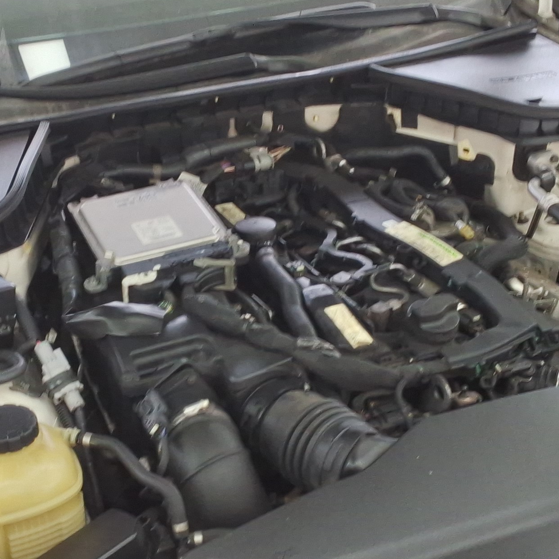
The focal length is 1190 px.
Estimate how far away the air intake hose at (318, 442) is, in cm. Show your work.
Edge pixels: (254, 389), (366, 467)
Actual size: about 15.0 cm
Size in the image = sqrt((366 - 254)^2 + (467 - 389)^2) = 136 px
Distance from the camera = focal length * actual size / size in the image = 1190 * 15.0 / 136 = 131.2 cm
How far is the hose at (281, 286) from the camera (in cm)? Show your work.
Edge pixels: (262, 245), (310, 338)
Actual size: about 13.8 cm
Size in the image = sqrt((310 - 262)^2 + (338 - 245)^2) = 105 px
Distance from the camera = focal length * actual size / size in the image = 1190 * 13.8 / 105 = 156.4 cm
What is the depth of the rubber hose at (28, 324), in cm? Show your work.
Edge pixels: (16, 296), (36, 343)
Actual size: about 6.2 cm
Size in the image = sqrt((36 - 16)^2 + (343 - 296)^2) = 51 px
Distance from the camera = focal length * actual size / size in the image = 1190 * 6.2 / 51 = 144.7 cm
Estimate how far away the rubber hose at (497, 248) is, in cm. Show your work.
Edge pixels: (490, 206), (490, 273)
Actual size: about 9.5 cm
Size in the image = 273 - 206 = 67 px
Distance from the camera = focal length * actual size / size in the image = 1190 * 9.5 / 67 = 168.7 cm
